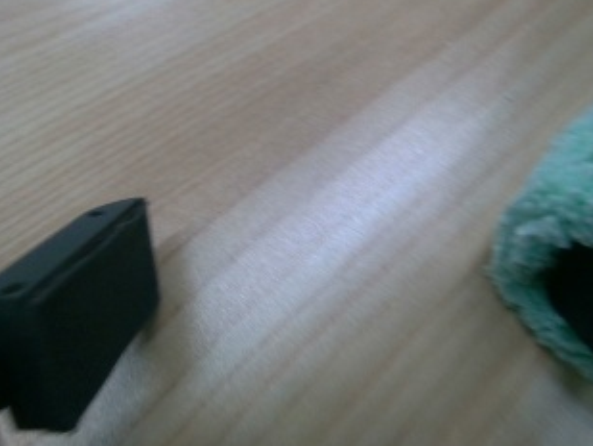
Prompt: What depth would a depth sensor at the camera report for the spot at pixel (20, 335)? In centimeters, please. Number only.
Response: 5.8

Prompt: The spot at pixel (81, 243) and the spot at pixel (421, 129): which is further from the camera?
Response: spot at pixel (421, 129)

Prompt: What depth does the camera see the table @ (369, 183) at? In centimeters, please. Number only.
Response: 10.7

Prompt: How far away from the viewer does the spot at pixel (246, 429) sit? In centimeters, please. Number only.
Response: 8.7

